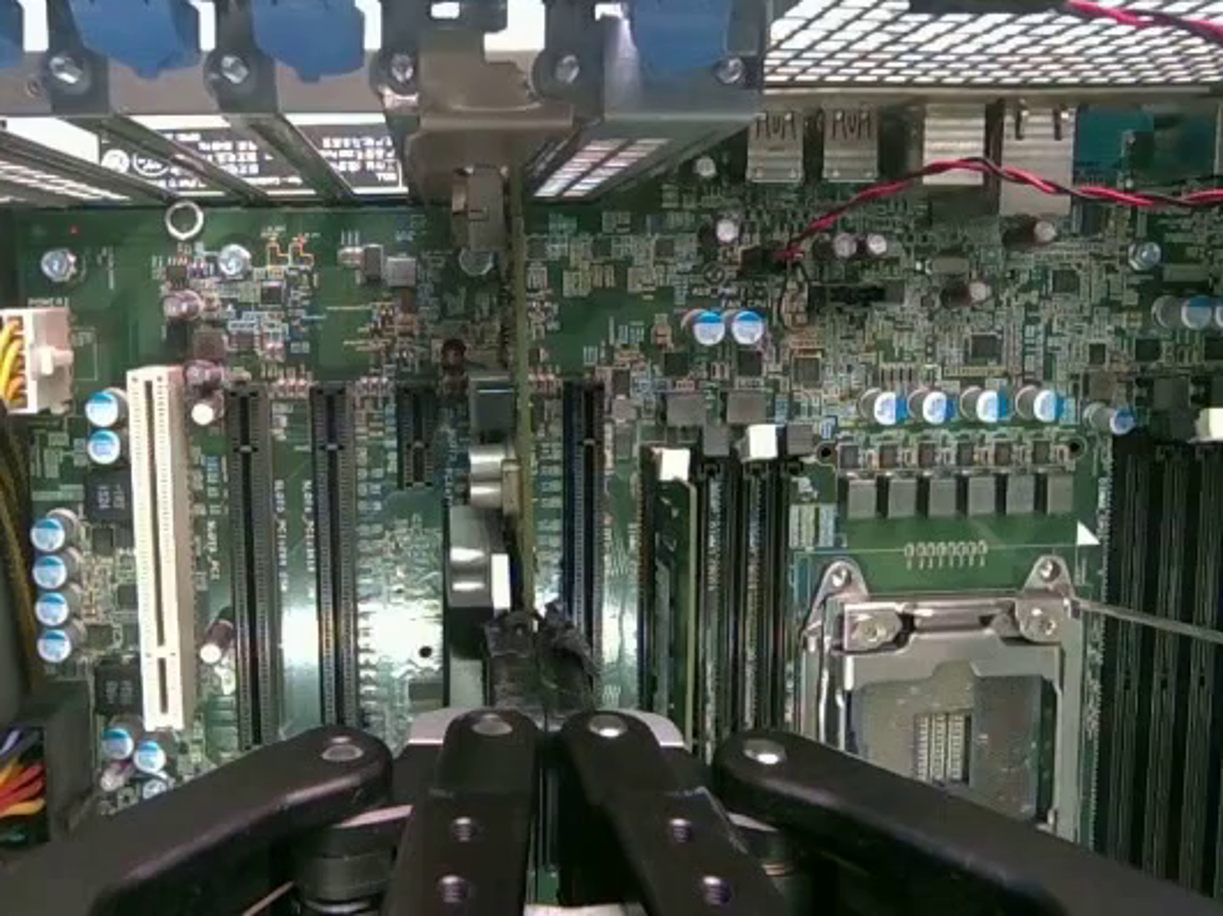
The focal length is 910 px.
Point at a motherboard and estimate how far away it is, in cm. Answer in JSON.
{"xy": [804, 490], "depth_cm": 23.0}
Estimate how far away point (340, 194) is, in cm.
21.0
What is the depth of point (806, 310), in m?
0.226
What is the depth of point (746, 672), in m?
0.232
